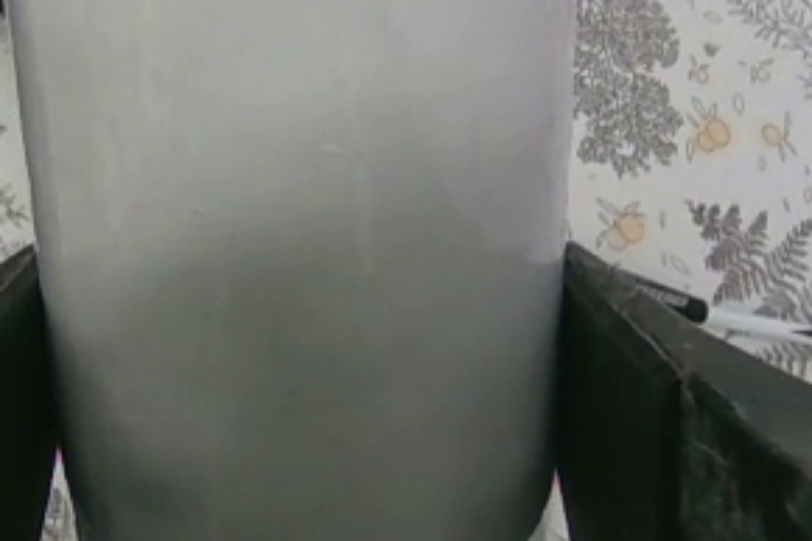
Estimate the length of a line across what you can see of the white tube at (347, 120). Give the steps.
True size ≈ 5.4 cm
Opposite edges: (23, 120), (569, 120)
Size in the image = 569 - 23 = 546 px
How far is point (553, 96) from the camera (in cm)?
10.7
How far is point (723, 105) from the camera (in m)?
0.432
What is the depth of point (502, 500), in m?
0.116
